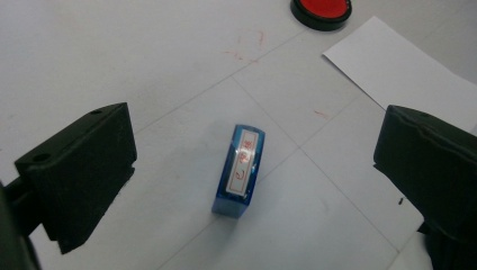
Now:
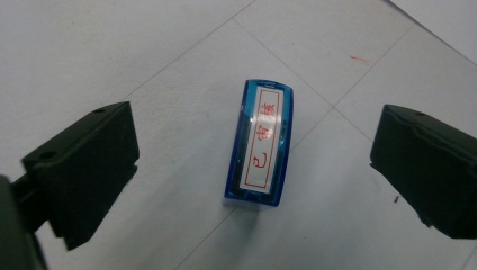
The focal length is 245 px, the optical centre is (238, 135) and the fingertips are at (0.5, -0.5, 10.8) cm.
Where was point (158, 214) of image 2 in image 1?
[162, 215]
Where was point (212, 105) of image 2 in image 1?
[210, 137]
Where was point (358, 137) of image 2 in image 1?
[315, 171]
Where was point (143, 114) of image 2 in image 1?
[158, 140]
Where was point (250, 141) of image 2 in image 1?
[234, 162]
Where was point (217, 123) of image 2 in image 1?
[213, 151]
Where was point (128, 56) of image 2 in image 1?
[152, 96]
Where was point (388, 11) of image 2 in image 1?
[344, 82]
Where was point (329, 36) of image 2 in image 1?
[300, 95]
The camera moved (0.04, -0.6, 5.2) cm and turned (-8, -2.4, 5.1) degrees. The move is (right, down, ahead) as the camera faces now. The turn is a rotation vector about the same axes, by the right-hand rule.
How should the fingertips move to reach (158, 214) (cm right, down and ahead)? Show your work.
In image 1: (162, 215)
Lens distortion: small
Corrected for the turn = (162, 215) rotated by (8, 2.4, -5.1) degrees = (181, 184)
Parallax in y = 184 − 214 = -30 px
Pixels from centre = 184 − 135 = 49 px
Depth = (focal length × move down − pixels from centre × move ahead) ÷ parallax = (245 × (-0.6) − 49 × 5.2) ÷ (-30) = (-147 − 254.8) ÷ (-30) = -401.8 ÷ (-30) = 13.4 cm
Right of the camera = (x − centre x) × depth ÷ focal length = (158 − 238) × 13.4 ÷ 245 = -4.4 cm
Down from the camera = (y − centre y) × depth ÷ focal length = (214 − 135) × 13.4 ÷ 245 = 4.3 cm
Offset = (right, down, depth) − fingertips = (-4.4, 4.3, 13.4) − (0.5, -0.5, 10.8) = (-4.9, 4.8, 2.6) cm
Is that point where the fingertips would close? no
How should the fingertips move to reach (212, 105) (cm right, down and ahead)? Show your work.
In image 1: (210, 137)
Lens distortion: small
Corrected for the turn = (210, 137) rotated by (8, 2.4, -5.1) degrees = (219, 105)
Parallax in x = 219 − 212 = 7 px, too small to triangulate
Depth ≈ 14.8 cm
Right of the camera = (x − centre x) × depth ÷ focal length = (212 − 238) × 14.8 ÷ 245 = -1.6 cm
Down from the camera = (y − centre y) × depth ÷ focal length = (105 − 135) × 14.8 ÷ 245 = -1.8 cm
Offset = (right, down, depth) − fingertips = (-1.6, -1.8, 14.8) − (0.5, -0.5, 10.8) = (-2.1, -1.3, 4.0) cm
Is that point where the fingertips would close? no
